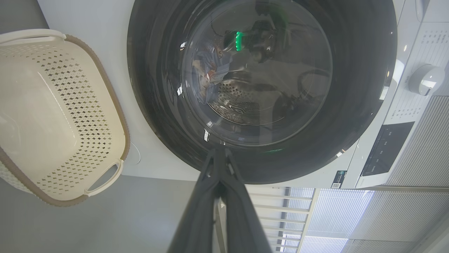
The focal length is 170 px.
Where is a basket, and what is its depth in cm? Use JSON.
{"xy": [64, 134], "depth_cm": 39.1}
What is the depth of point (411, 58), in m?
0.27
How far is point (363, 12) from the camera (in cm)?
23.2
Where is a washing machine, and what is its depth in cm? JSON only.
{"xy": [289, 81], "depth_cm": 34.5}
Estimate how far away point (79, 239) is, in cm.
41.5
